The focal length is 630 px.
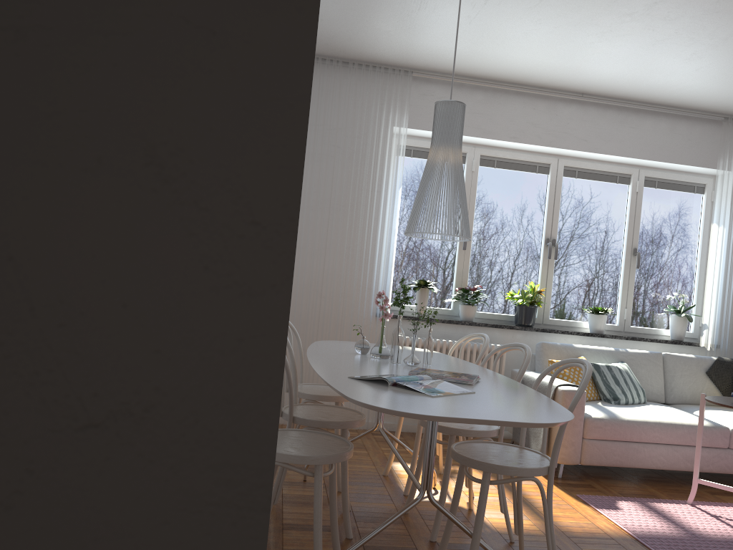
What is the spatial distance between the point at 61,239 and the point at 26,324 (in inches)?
1.8

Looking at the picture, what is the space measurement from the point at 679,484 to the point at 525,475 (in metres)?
2.60

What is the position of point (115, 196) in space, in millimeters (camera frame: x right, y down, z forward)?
(-126, -45, 318)

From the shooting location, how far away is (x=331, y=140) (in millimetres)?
4977

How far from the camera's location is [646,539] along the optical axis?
10.4 feet

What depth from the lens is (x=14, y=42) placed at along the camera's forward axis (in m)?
0.31

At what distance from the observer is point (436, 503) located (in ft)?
7.88

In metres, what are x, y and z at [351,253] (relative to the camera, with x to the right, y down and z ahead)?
(-0.12, -0.25, 4.99)

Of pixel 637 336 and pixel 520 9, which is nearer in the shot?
pixel 520 9

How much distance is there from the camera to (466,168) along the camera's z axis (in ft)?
17.8

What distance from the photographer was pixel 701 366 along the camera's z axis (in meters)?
5.10

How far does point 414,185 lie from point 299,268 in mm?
1264

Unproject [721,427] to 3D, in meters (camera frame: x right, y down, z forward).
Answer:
(2.40, 0.96, 4.29)

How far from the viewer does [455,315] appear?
17.8 feet

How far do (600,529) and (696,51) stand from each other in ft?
10.3

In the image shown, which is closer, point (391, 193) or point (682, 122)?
point (391, 193)

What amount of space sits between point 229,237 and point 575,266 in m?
5.62

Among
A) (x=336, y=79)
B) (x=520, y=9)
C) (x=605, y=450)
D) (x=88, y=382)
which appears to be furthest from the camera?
(x=336, y=79)

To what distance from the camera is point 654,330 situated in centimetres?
567

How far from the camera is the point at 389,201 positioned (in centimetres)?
505

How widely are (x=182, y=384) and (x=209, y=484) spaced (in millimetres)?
53

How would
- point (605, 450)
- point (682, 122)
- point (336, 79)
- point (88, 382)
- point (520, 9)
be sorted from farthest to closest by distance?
point (682, 122)
point (336, 79)
point (605, 450)
point (520, 9)
point (88, 382)

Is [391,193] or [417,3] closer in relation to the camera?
[417,3]
